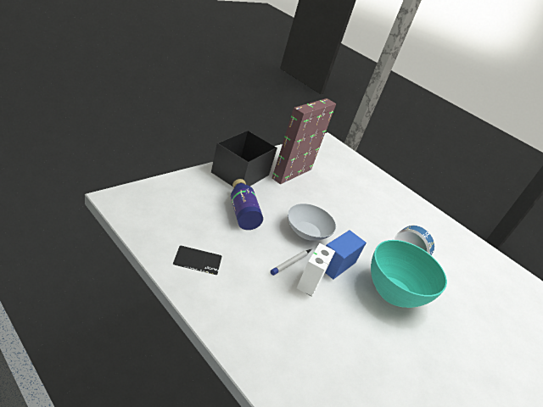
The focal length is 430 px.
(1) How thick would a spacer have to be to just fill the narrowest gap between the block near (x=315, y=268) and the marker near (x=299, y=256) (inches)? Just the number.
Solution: 1.0
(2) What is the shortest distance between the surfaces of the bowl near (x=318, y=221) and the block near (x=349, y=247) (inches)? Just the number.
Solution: 1.0
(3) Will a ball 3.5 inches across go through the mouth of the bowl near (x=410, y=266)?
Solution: Yes.
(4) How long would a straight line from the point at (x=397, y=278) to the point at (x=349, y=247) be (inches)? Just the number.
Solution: 5.6
